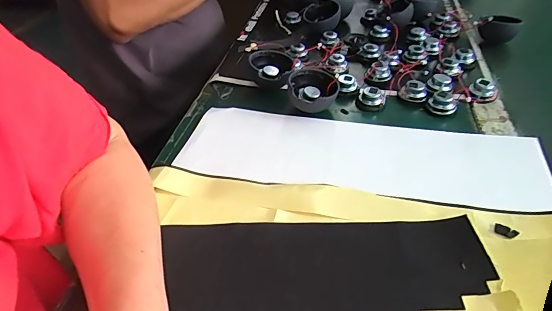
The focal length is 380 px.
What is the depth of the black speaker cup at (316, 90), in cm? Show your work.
Edges: (287, 90), (339, 90)
Physical size ≈ 6.4 cm
Size in the image = 339 - 287 = 52 px
Depth = focal length × physical size / size in the image = 380 × 6.4 / 52 = 46.8 cm
